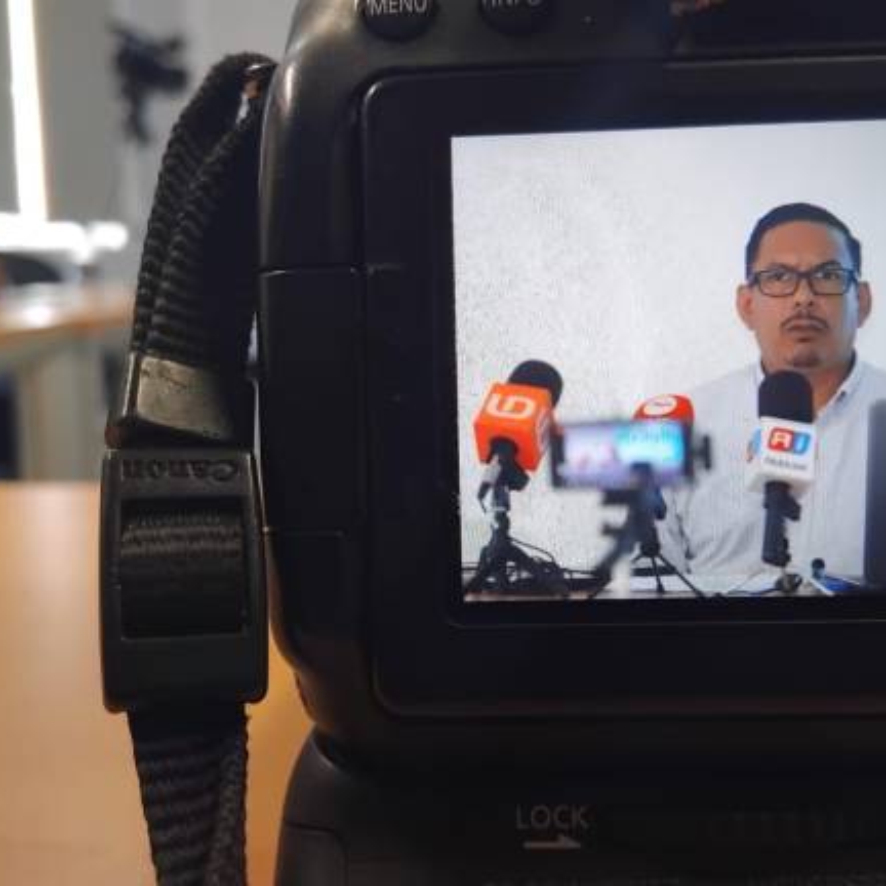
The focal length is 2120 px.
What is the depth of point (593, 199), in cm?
19.0
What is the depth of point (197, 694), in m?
0.190
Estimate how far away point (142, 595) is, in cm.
18.9
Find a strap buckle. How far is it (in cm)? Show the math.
Pixel: (181, 579)
Edge pixels: (177, 450), (185, 702)
Span in pixels = sqrt((185 - 177)^2 + (702 - 450)^2) = 252 px
True span: about 2.3 cm
Depth = focal length * true span / span in pixels = 2120 * 2.3 / 252 = 19.3 cm
